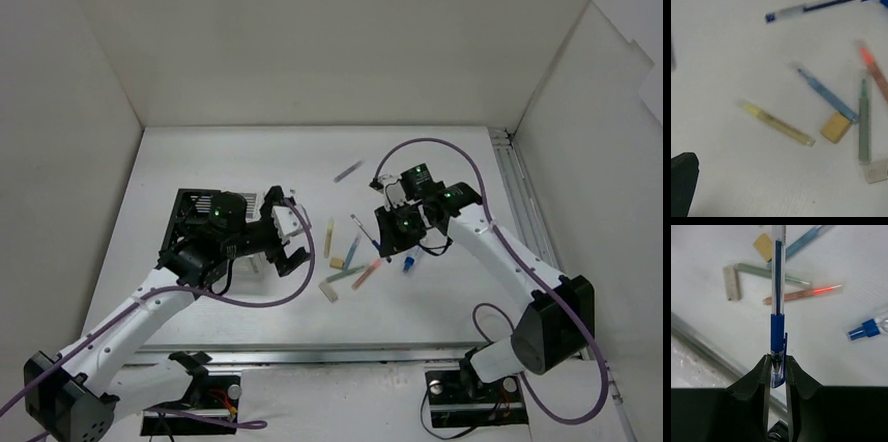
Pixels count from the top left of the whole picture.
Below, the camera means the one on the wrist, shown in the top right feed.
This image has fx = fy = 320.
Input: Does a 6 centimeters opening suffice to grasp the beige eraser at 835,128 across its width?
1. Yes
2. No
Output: 1. Yes
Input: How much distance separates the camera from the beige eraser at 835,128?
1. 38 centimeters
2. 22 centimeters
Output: 1. 38 centimeters
